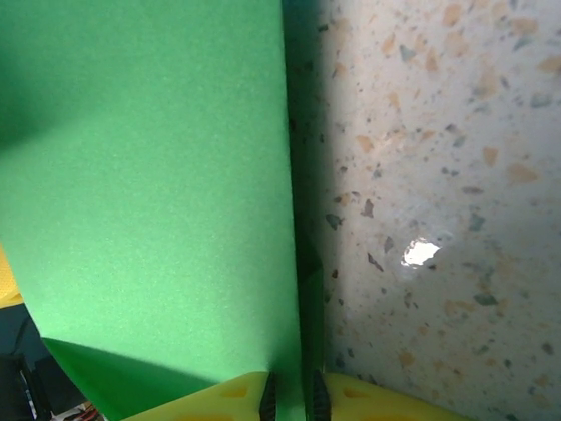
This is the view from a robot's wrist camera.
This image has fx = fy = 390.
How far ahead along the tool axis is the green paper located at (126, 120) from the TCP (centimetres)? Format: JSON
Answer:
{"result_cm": 1.8}
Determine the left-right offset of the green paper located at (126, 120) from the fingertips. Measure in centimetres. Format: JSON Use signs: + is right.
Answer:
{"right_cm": -3.6}
